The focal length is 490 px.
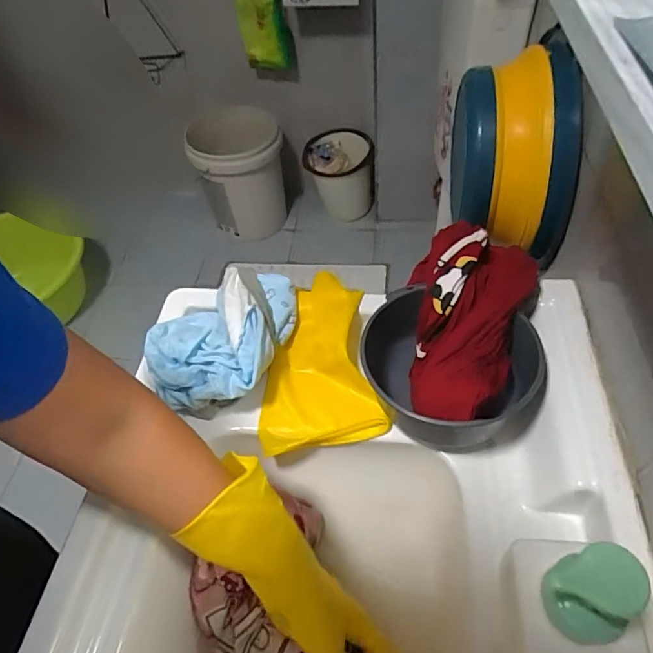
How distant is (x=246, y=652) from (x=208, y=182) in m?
1.408

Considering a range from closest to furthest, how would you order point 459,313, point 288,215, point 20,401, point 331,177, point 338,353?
point 20,401, point 459,313, point 338,353, point 331,177, point 288,215

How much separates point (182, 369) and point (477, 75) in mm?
509

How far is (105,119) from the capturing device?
168.5cm

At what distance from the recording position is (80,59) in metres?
1.552

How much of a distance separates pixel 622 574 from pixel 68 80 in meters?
1.923

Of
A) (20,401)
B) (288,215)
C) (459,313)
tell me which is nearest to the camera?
(20,401)

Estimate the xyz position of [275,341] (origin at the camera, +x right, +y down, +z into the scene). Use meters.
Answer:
(-0.054, 0.015, 0.523)

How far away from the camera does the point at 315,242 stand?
1887mm

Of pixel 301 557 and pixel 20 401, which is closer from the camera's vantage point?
pixel 20 401

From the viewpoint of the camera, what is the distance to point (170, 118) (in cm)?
161.2

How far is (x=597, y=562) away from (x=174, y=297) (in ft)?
1.583

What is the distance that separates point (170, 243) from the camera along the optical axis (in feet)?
6.418

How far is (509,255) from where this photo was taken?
0.503 metres

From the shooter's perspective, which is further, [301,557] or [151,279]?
[151,279]

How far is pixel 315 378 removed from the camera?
1.720 ft

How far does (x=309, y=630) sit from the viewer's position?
1.365 feet

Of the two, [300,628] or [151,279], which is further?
[151,279]

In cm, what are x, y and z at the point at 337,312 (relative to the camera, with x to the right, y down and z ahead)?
(1.2, -1.6, 52.6)

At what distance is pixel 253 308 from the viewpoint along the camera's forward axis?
1.643 feet

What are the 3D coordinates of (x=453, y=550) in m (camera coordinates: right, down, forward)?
(0.130, 0.228, 0.505)

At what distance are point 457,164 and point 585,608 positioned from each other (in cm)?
68.2

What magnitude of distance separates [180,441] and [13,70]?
5.829 ft
